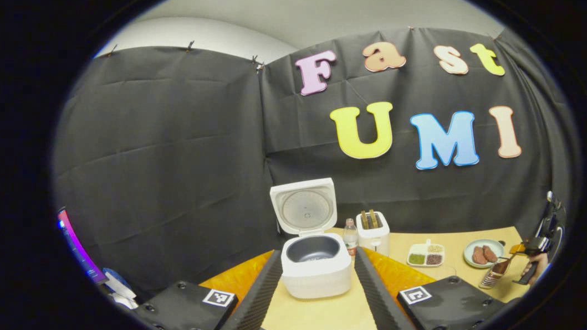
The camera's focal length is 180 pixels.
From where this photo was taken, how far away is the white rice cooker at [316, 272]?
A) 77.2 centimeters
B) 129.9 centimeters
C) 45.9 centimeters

C)

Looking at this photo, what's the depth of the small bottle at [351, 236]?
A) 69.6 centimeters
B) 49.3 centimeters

A)

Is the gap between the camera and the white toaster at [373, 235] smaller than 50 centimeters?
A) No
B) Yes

A)

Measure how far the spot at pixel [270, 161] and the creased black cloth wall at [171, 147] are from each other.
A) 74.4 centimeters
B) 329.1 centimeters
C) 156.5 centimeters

A)

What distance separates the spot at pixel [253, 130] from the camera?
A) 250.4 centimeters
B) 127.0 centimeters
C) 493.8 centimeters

B)

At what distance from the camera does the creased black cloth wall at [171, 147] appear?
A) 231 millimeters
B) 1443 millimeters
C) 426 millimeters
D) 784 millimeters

D)

